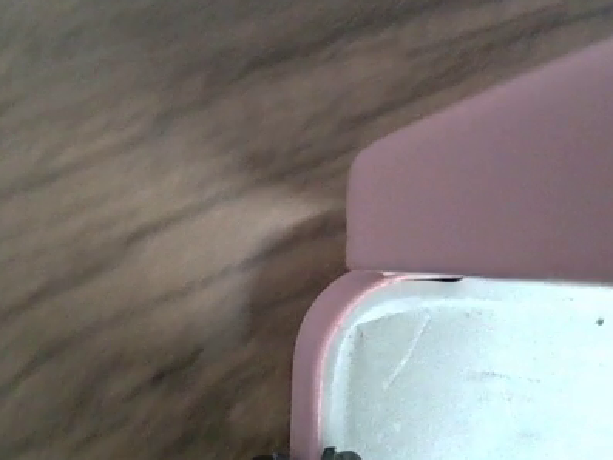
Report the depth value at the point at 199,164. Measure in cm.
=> 9.0
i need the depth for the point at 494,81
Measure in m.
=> 0.105
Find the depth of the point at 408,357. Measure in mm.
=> 100
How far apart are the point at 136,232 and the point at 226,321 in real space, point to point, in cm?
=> 1.9
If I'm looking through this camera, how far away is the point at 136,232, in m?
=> 0.088
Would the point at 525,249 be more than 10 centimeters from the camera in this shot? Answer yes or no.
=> no
